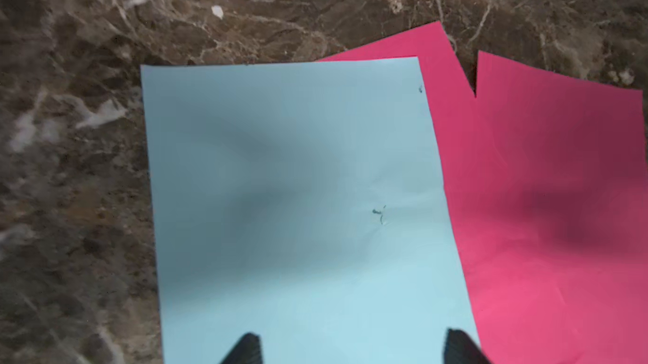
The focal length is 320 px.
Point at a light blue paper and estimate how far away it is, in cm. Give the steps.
Position in the image: (307, 250)
Edges: (158, 271), (456, 249)
Size in the image = √((456 - 158)² + (271 - 249)²) = 299 px
Real size ≈ 14.9 cm
Depth = focal length × real size / size in the image = 320 × 14.9 / 299 = 15.9 cm
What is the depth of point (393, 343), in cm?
16.0
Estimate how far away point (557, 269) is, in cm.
19.6
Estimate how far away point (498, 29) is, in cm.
22.0
